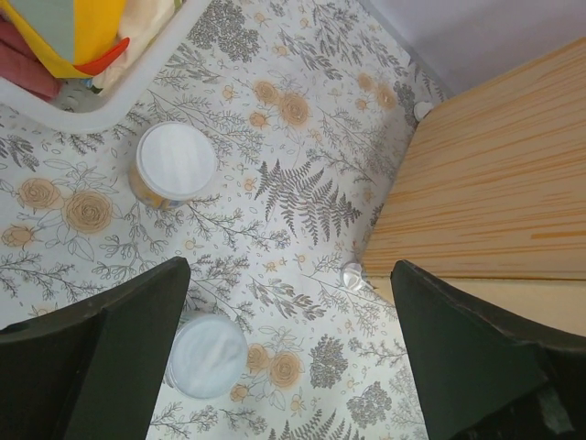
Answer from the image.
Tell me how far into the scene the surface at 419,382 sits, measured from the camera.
0.118 meters
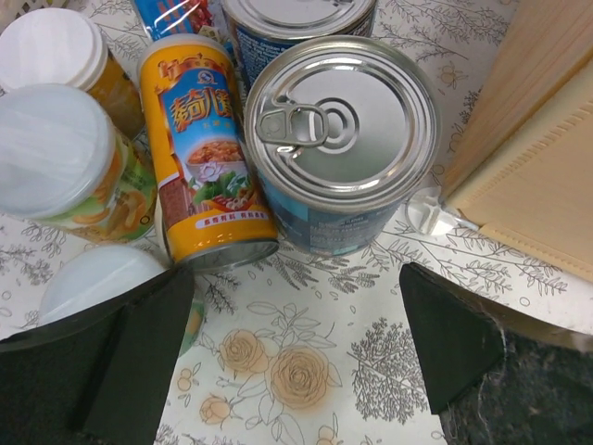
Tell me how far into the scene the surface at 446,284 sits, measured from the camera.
0.116 meters
